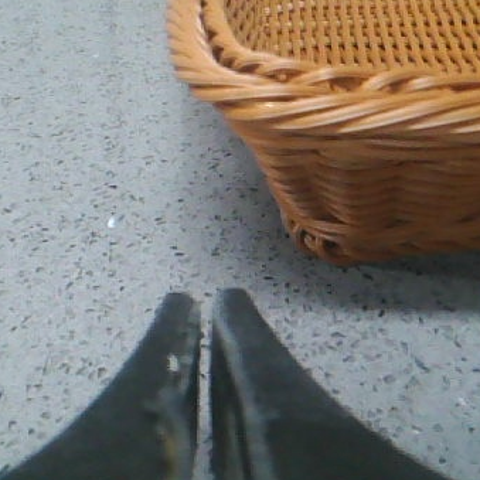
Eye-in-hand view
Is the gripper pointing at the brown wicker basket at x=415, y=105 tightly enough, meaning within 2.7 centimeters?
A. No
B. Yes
A

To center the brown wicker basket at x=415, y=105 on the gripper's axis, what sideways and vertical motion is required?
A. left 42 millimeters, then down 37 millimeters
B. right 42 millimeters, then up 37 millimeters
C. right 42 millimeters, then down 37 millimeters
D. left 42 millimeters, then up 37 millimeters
B

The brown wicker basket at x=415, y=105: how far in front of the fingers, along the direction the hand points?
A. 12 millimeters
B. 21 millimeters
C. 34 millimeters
C

